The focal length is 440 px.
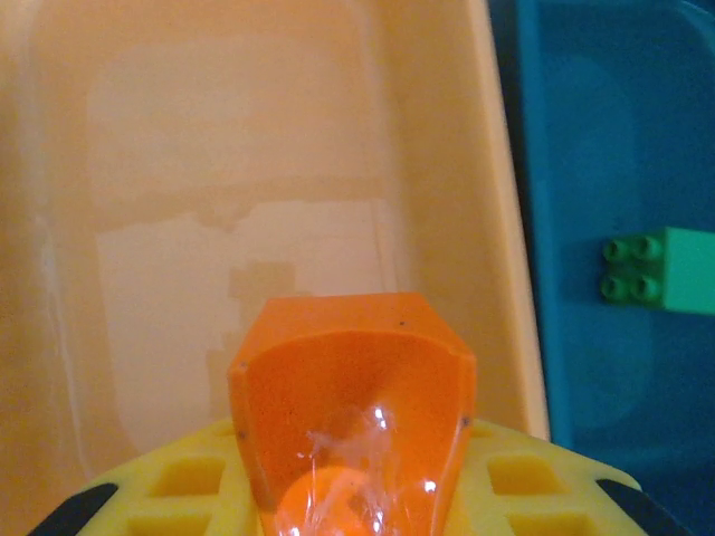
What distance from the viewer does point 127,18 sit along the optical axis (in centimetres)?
16.1

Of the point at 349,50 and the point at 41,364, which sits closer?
the point at 41,364

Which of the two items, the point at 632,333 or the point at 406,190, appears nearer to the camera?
the point at 406,190

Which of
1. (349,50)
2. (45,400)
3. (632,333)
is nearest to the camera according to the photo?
(45,400)

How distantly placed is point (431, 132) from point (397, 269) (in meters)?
0.05

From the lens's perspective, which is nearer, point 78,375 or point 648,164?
point 78,375

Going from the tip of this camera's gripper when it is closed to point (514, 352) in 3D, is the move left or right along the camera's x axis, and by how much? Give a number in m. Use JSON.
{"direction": "right", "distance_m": 0.044}

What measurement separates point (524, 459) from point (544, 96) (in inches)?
6.92

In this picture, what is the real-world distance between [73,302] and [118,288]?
16 mm

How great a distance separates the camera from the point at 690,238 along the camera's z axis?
0.546 feet

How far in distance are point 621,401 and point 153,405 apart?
19.7 cm

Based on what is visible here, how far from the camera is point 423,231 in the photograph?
160 mm

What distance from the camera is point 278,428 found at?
0.207 feet

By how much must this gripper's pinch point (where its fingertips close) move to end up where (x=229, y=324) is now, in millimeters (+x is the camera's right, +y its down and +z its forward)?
(-46, -15, 71)

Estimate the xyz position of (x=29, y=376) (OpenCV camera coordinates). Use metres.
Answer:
(-0.108, 0.036, 0.145)

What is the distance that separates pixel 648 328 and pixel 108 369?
22.7cm

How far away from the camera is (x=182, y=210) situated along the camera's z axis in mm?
162

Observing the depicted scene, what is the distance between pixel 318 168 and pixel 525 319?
0.10 metres

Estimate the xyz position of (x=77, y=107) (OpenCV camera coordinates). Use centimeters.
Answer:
(-9.9, -5.9, 15.7)

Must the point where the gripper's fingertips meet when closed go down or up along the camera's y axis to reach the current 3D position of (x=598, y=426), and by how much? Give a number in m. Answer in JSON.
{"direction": "down", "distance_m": 0.034}

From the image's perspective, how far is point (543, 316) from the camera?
0.12 m

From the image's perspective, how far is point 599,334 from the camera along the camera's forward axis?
0.636ft

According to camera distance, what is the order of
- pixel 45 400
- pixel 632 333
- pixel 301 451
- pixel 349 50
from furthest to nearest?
pixel 632 333, pixel 349 50, pixel 45 400, pixel 301 451

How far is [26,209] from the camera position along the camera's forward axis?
0.15 metres

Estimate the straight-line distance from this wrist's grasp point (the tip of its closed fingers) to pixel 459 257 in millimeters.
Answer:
69

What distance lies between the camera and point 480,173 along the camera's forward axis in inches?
4.80

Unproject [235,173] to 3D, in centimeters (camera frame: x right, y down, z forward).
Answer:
(-4.4, -3.6, 16.6)
